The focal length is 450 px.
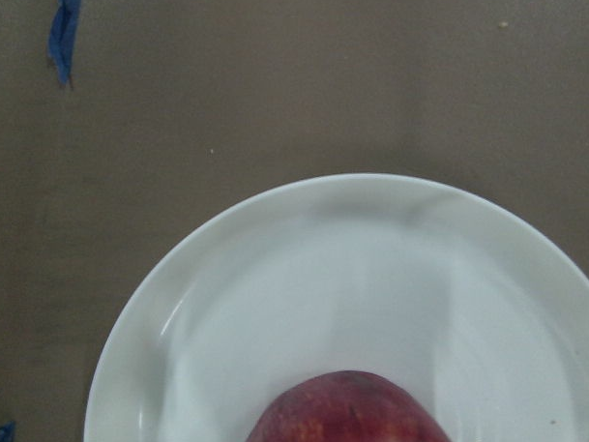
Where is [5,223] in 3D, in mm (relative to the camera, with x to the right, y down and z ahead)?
(-109, 1, 170)

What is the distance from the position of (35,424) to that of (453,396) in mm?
156

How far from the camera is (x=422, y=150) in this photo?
16.6cm

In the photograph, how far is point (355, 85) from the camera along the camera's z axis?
0.166 m

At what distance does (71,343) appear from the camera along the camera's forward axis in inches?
6.67

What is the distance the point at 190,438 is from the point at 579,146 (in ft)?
0.587

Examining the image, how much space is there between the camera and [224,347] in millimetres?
163

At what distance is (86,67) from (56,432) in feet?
0.454

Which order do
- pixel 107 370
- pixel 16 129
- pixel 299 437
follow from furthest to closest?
1. pixel 16 129
2. pixel 107 370
3. pixel 299 437

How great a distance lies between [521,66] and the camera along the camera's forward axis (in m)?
0.165

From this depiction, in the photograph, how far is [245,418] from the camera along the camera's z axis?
163 millimetres

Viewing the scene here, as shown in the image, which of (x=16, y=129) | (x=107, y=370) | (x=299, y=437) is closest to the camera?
(x=299, y=437)

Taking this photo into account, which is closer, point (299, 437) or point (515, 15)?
point (299, 437)

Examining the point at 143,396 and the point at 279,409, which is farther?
the point at 143,396

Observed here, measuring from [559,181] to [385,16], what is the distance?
0.089 meters

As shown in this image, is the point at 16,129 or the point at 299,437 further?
the point at 16,129

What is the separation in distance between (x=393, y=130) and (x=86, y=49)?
0.119 m

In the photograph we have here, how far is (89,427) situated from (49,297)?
5.1 centimetres

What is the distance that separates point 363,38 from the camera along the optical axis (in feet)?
0.545

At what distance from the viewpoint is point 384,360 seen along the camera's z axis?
0.163 m

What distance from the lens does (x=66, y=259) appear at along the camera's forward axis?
6.67 inches

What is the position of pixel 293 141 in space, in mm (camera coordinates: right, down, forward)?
(0, -30, 167)

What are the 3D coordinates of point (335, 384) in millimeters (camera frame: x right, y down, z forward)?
(12, 48, 133)
